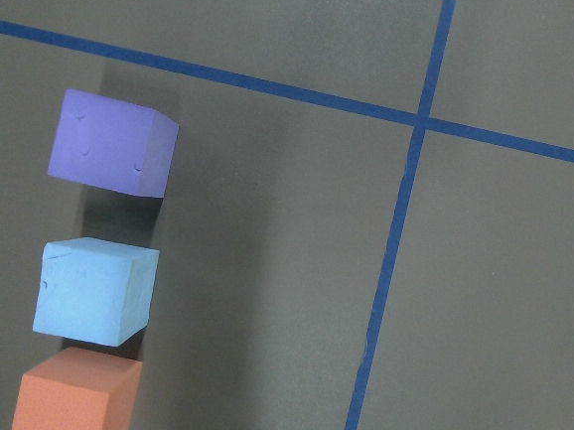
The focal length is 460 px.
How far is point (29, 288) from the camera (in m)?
0.371
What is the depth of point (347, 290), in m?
0.377
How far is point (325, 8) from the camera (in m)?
0.367
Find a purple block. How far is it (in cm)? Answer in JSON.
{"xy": [113, 144], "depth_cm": 30.7}
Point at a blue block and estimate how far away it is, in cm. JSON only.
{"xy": [97, 282], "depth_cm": 31.1}
